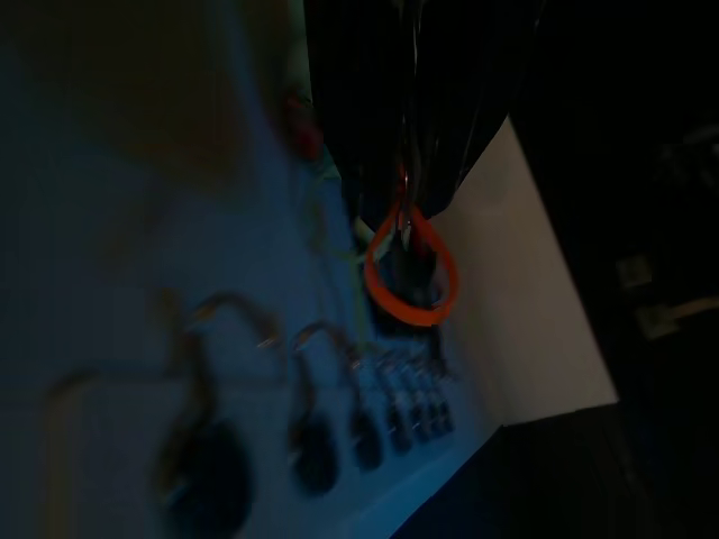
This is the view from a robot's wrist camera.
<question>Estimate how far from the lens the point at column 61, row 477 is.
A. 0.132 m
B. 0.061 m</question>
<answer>B. 0.061 m</answer>
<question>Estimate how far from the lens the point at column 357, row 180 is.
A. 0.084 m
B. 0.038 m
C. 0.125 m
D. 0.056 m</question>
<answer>A. 0.084 m</answer>
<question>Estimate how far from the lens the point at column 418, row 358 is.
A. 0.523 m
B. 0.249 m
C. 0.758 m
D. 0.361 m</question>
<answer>B. 0.249 m</answer>
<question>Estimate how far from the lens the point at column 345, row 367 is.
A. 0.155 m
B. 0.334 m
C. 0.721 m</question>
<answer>A. 0.155 m</answer>
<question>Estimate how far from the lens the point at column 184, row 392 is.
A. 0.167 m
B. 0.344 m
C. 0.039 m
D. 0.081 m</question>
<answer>D. 0.081 m</answer>
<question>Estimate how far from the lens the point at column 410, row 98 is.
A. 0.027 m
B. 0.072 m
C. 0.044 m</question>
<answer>B. 0.072 m</answer>
